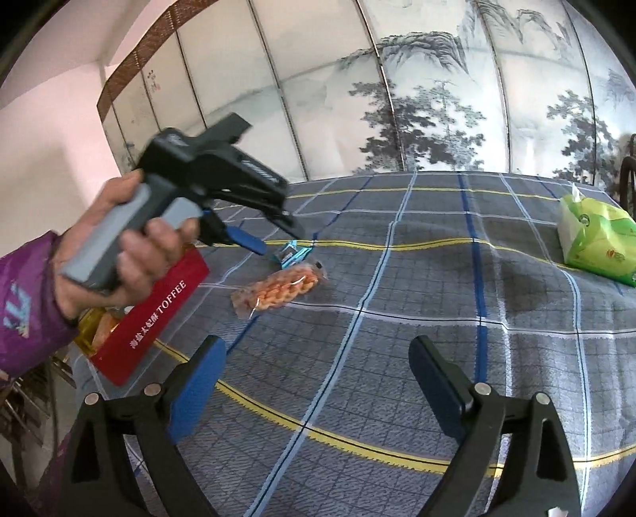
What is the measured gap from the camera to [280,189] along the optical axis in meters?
0.195

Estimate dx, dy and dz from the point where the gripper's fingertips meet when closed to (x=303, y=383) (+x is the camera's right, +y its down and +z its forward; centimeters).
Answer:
(-1.1, 4.8, 4.0)

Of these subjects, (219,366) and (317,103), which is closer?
(219,366)

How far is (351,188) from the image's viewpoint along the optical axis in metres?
0.513

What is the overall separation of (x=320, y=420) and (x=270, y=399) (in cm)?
4.4

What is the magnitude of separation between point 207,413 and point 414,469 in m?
0.157

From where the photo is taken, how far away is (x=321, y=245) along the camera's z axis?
329 millimetres

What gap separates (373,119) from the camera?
84.7 centimetres

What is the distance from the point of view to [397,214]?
353 millimetres

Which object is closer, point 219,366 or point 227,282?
point 219,366

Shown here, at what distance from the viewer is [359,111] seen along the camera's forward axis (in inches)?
33.38

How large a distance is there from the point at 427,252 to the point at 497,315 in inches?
4.43

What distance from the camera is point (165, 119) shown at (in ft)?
3.861

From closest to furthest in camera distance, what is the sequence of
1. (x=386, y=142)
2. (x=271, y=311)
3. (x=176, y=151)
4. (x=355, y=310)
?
(x=176, y=151)
(x=355, y=310)
(x=271, y=311)
(x=386, y=142)

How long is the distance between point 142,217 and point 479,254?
0.967 ft

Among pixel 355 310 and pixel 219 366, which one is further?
pixel 355 310

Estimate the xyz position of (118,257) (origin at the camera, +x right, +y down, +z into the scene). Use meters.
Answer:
(-0.131, -0.008, 0.122)

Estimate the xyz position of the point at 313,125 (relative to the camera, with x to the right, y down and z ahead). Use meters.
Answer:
(-0.015, -0.660, 0.979)

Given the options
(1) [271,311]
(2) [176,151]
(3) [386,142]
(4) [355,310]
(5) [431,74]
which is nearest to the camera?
(2) [176,151]

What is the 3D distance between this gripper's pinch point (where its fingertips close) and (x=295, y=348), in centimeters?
7.9

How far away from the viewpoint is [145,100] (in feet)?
3.606

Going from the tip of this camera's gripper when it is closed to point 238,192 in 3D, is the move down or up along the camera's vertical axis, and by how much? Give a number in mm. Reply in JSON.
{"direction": "up", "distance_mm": 101}

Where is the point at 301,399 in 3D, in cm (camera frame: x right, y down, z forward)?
(-1.1, 9.3, 15.8)

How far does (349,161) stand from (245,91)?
0.652 meters

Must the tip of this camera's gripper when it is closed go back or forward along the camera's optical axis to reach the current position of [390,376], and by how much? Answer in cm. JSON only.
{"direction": "forward", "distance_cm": 2.5}

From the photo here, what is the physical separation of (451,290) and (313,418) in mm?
161

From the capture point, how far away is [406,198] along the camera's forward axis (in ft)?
1.303
